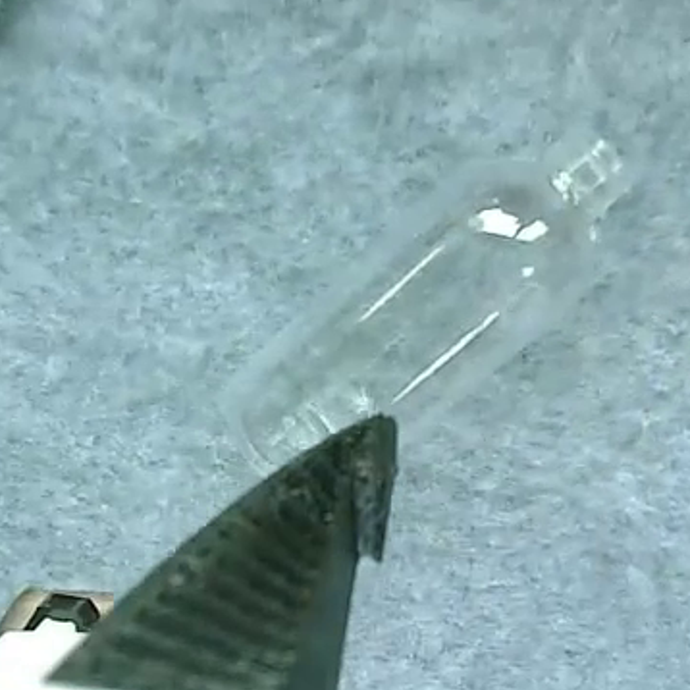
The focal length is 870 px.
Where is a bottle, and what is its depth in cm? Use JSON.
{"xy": [480, 270], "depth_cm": 22.3}
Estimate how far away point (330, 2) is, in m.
0.21
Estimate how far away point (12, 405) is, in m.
0.25
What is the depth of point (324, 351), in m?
0.23
